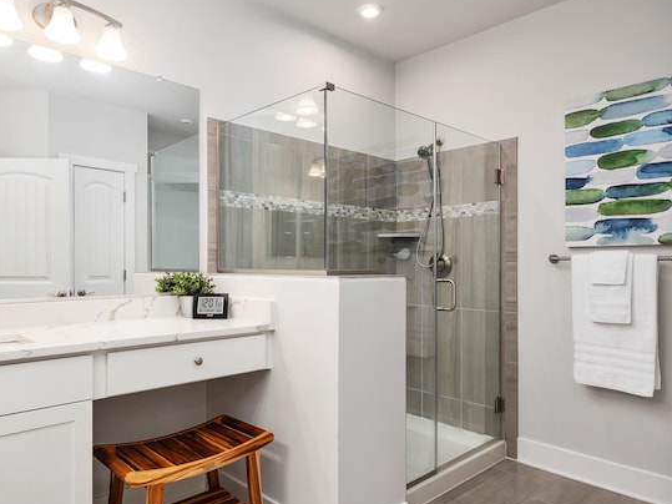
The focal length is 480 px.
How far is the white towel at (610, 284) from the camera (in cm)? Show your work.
Opposite edges: (610, 252), (610, 324)
Physical span ~ 34.8 cm
Span in the image = 324 - 252 = 72 px
Distance from the camera = focal length * physical span / span in the image = 480 * 34.8 / 72 = 232.0 cm
